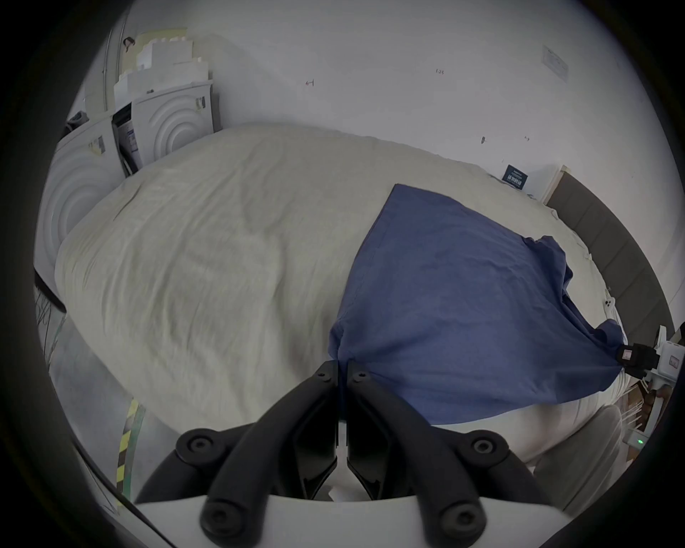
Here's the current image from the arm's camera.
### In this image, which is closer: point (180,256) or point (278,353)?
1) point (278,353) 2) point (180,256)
1)

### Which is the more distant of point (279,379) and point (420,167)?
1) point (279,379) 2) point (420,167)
2)

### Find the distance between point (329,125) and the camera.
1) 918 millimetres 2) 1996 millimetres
1)

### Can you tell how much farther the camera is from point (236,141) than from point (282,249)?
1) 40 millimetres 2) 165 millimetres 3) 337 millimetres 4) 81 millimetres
3)

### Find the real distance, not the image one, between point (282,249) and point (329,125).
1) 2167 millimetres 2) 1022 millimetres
2)

